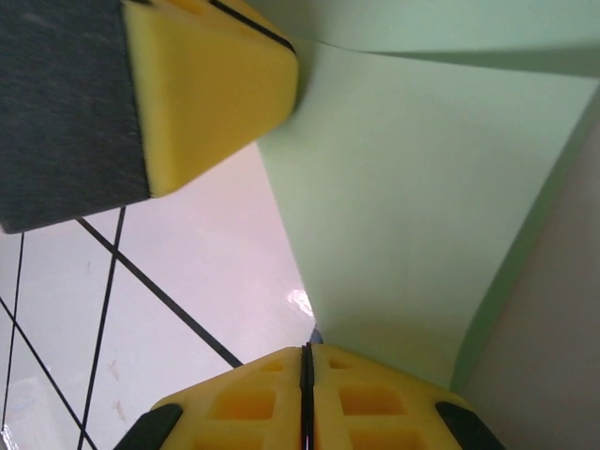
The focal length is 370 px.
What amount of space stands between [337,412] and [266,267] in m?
0.050

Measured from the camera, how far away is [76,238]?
0.573 feet

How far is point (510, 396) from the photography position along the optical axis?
0.070 metres

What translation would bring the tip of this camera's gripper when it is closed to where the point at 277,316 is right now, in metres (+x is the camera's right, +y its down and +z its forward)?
(-0.008, -0.010, 0.011)

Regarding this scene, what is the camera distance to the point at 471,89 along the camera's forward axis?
7.1 centimetres

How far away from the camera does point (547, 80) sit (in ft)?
0.210

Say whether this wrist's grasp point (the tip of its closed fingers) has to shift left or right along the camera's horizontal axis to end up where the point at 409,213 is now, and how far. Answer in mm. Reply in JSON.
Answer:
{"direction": "right", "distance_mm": 22}

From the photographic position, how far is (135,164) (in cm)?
7.0

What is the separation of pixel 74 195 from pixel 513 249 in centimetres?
8.5

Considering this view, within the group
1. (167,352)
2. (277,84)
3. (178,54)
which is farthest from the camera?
(167,352)

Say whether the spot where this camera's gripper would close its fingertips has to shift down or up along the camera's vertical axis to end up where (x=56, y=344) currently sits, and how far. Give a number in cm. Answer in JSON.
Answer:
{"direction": "down", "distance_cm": 2.7}

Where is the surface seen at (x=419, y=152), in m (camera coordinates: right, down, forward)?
(0.025, -0.016, 0.078)

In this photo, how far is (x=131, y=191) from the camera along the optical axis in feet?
0.242

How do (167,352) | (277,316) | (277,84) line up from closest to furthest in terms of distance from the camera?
1. (277,84)
2. (277,316)
3. (167,352)

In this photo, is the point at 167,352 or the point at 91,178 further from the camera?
the point at 167,352

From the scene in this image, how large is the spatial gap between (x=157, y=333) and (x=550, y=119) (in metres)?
0.136

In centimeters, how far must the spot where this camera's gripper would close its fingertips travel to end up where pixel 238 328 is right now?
2.9

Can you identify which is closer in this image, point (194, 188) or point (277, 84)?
point (277, 84)

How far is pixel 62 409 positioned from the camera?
19.6 cm

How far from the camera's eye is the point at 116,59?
5.8 cm

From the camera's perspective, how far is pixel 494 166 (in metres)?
0.070

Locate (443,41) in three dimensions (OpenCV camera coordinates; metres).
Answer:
(0.029, -0.038, 0.074)

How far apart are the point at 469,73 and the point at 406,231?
33mm

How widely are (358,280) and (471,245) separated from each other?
0.088 ft

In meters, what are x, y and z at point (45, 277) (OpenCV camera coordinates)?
(-0.139, 0.027, 0.200)

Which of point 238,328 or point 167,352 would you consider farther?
point 167,352
